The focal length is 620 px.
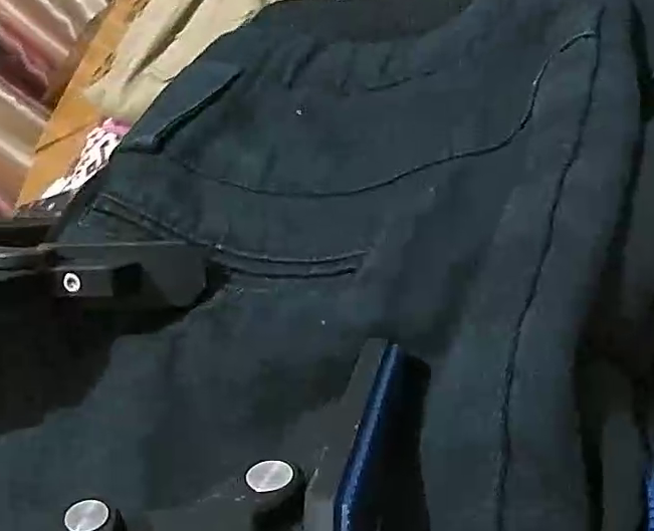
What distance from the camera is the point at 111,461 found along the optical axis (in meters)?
0.169

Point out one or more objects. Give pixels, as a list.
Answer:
- black pants (410, 187)

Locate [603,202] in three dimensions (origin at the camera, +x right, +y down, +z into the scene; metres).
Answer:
(0.046, -0.010, 0.097)

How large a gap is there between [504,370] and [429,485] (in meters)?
0.021

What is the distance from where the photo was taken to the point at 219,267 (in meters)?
0.178

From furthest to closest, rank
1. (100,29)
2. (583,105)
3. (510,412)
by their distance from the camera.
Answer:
(100,29) → (583,105) → (510,412)

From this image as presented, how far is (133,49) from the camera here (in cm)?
51.9

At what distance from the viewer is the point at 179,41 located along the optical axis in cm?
46.0

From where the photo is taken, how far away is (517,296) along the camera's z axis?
9.6cm

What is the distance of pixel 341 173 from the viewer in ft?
0.557

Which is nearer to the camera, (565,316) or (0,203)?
(565,316)

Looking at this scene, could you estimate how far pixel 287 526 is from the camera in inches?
3.07

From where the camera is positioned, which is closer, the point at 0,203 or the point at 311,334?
the point at 311,334

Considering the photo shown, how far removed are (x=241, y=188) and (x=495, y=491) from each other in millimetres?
128

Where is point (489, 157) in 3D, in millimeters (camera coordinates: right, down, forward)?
(36, -25, 136)

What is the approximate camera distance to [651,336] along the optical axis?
97 millimetres

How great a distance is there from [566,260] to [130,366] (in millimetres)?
134

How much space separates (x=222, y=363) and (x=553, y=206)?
0.319ft
